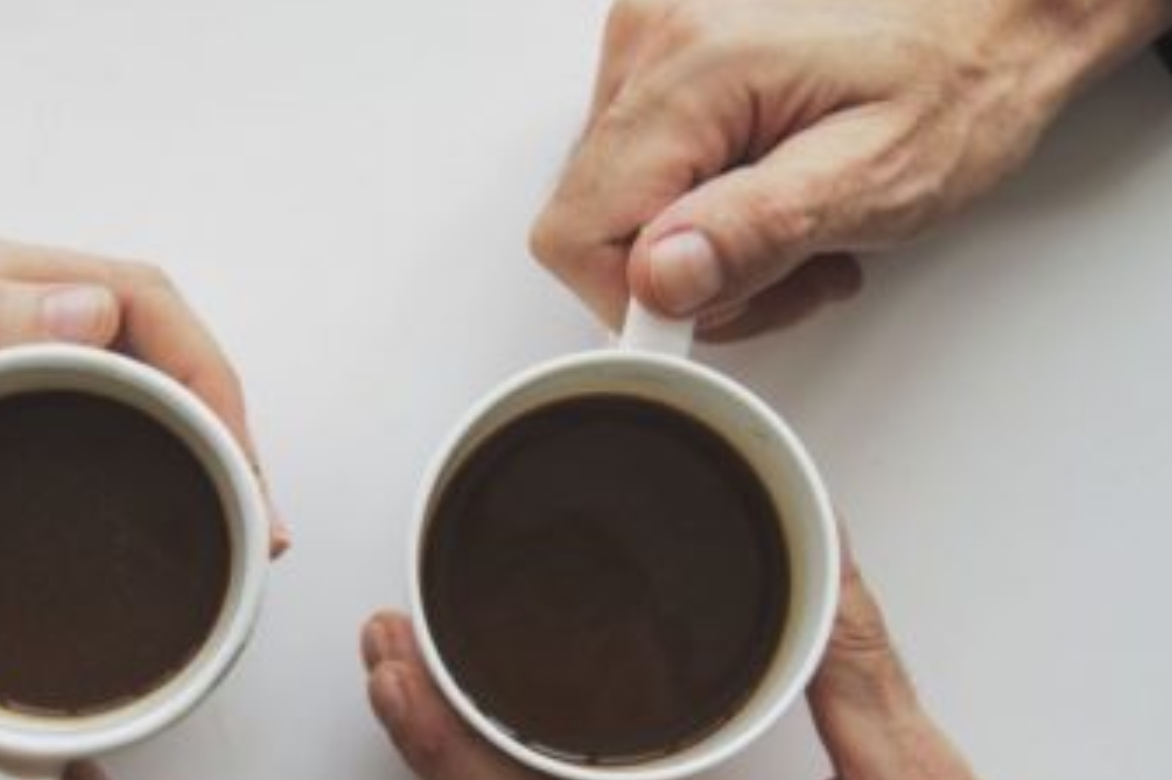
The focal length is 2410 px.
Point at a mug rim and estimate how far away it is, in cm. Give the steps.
Location: (704, 746)
Endpoints: (579, 351), (687, 778)
Apparent size = √((687 − 579)² + (778 − 351)²) = 440 px
Physical size ≈ 8.3 cm
Depth = focal length × physical size ÷ apparent size = 2410 × 8.3 ÷ 440 = 45.5 cm
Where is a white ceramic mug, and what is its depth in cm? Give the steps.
Location: (753, 442)
Endpoints: (627, 309), (722, 760)
Apparent size = √((722 − 627)² + (760 − 309)²) = 461 px
Physical size ≈ 9.0 cm
Depth = focal length × physical size ÷ apparent size = 2410 × 9.0 ÷ 461 = 47.0 cm
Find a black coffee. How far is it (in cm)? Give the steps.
Location: (606, 578)
Endpoints: (470, 456), (743, 701)
Apparent size = √((743 − 470)² + (701 − 456)²) = 367 px
Physical size ≈ 7.5 cm
Depth = focal length × physical size ÷ apparent size = 2410 × 7.5 ÷ 367 = 49.3 cm
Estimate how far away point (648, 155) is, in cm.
50.2
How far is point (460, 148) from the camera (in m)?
0.55
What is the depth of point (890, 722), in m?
0.51
